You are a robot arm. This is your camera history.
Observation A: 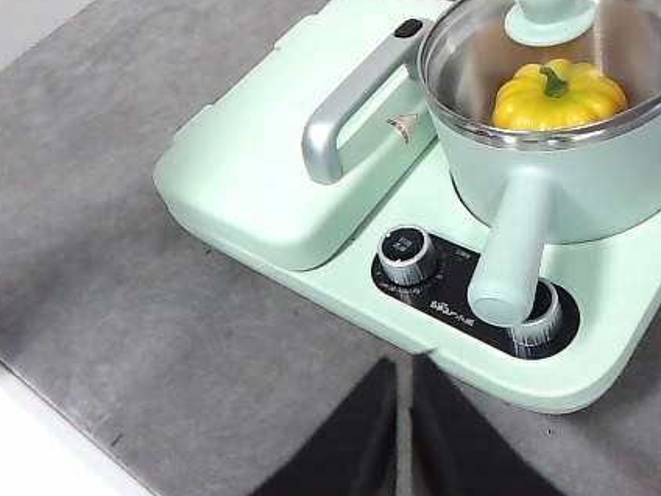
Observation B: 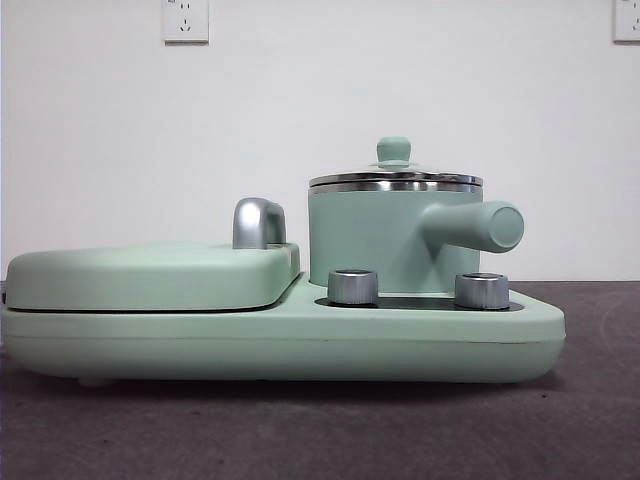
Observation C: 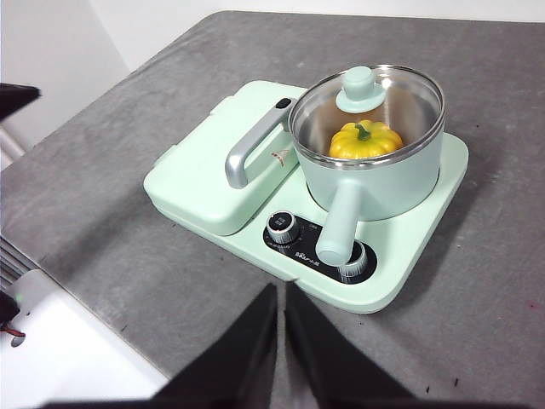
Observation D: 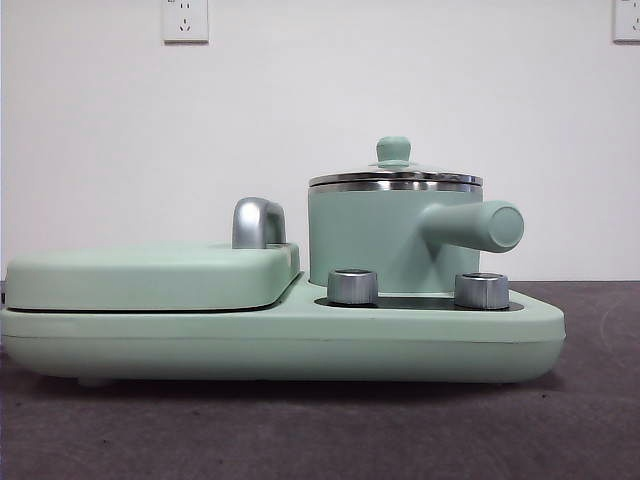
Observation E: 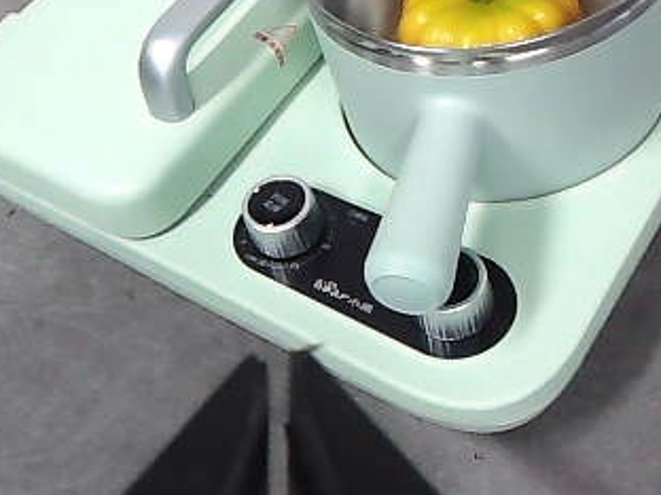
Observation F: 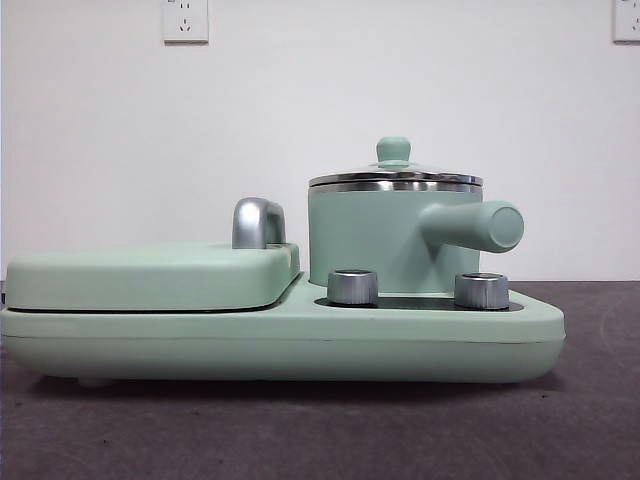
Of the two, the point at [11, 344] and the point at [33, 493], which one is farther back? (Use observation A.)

the point at [11, 344]

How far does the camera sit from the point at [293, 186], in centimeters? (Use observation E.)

42.1 centimeters

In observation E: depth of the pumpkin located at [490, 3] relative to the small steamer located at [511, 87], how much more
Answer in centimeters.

5.4 centimeters

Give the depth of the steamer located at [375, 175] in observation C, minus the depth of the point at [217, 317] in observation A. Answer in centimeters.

-17.1 centimeters

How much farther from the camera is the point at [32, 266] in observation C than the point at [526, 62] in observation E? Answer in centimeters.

23.6 centimeters

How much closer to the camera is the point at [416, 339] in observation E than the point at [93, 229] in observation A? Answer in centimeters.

25.5 centimeters

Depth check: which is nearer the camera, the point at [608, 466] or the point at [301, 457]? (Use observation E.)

the point at [301, 457]

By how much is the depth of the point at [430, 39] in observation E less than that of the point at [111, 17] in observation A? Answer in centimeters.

48.2 centimeters

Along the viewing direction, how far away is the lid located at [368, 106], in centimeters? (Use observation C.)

37.5 centimeters

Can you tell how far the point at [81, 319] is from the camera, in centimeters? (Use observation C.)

49.5 centimeters

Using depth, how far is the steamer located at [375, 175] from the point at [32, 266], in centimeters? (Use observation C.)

53.3 centimeters

